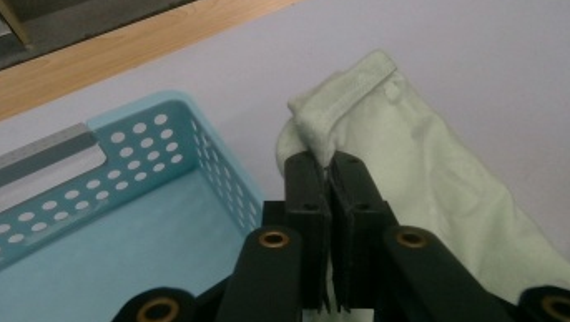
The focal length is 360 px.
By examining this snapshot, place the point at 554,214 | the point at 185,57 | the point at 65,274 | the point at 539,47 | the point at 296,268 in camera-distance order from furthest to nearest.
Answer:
the point at 539,47, the point at 185,57, the point at 554,214, the point at 65,274, the point at 296,268

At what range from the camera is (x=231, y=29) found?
0.408 meters

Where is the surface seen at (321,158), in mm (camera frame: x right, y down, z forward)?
(10, -1, 99)

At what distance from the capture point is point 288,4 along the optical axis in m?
0.466

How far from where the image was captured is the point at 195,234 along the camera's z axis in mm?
273

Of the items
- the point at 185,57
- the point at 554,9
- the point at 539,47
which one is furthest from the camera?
the point at 554,9

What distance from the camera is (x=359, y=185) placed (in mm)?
86

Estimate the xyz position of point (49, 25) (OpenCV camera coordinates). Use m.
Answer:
(-0.836, -0.480, 1.268)

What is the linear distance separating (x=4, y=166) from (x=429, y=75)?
374 millimetres

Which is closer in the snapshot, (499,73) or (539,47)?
(499,73)

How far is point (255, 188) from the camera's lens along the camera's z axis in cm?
20.8

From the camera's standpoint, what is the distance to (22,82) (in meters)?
0.376

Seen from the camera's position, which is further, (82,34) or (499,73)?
(82,34)

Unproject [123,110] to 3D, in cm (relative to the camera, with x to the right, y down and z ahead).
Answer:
(-10.5, -3.3, 23.4)

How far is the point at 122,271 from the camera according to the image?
0.256 metres

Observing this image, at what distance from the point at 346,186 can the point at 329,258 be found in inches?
0.73

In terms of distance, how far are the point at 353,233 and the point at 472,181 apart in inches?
2.12

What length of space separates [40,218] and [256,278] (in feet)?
0.808

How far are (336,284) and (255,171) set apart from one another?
0.228 metres

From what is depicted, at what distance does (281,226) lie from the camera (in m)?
0.076

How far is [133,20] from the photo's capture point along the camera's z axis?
1.311 meters

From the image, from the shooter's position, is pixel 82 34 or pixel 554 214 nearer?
pixel 554 214

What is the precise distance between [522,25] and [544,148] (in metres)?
0.190
